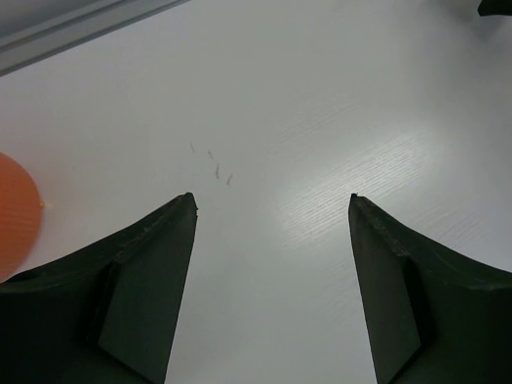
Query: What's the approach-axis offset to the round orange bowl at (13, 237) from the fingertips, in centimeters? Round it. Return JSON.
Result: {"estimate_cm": 9}
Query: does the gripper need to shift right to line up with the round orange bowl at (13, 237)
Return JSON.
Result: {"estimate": false}
